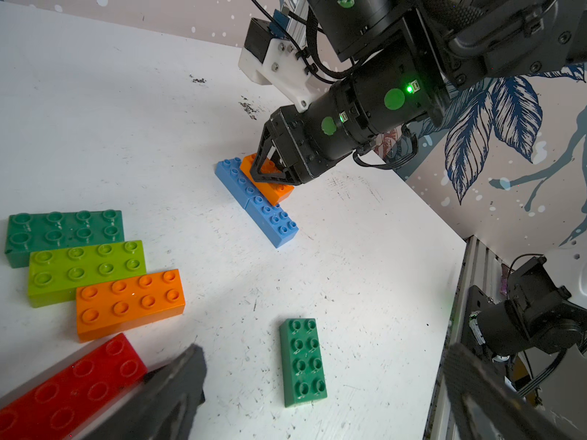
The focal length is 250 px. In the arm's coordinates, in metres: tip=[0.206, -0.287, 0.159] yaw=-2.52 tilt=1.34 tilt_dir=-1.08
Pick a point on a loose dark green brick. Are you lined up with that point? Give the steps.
Loose dark green brick: pixel (302, 361)
Spot straight below the gripper: (227, 426)
Gap right in the image ≈ 0.047 m
Gap up in the image ≈ 0.043 m
Image right, in the arm's axes = (cos(yaw), sin(yaw)) = (cos(-2.52), sin(-2.52)) = (-0.813, -0.582)
Image up, in the arm's axes = (-sin(yaw), cos(yaw)) = (0.582, -0.813)
Move = gap right × image right + gap up × image up = 0.047 × (-0.813, -0.582) + 0.043 × (0.582, -0.813) = (-0.013, -0.062) m
New position = tip + move = (0.206, -0.287) + (-0.013, -0.062) = (0.193, -0.349) m
Distance to move = √((-0.013)² + (-0.062)²) = 0.063 m
Lined up (within 0.02 m)? 0.063 ≥ 0.02, so no
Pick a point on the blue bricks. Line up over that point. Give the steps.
Blue bricks: pixel (257, 205)
Spot straight below the gripper: (227, 426)
Gap right in the image ≈ -0.026 m, ignoring height (the point only appears right of the landing spot because of the viewpoint)
Gap up in the image ≈ 0.196 m
Image right, in the arm's axes = (cos(yaw), sin(yaw)) = (cos(-2.52), sin(-2.52)) = (-0.813, -0.582)
Image up, in the arm's axes = (-sin(yaw), cos(yaw)) = (0.582, -0.813)
Move = gap right × image right + gap up × image up = -0.026 × (-0.813, -0.582) + 0.196 × (0.582, -0.813) = (0.135, -0.144) m
New position = tip + move = (0.206, -0.287) + (0.135, -0.144) = (0.341, -0.431) m
Distance to move = √(0.135² + (-0.144)²) = 0.197 m
Lined up to begin with (within 0.02 m)? 0.197 ≥ 0.02, so no
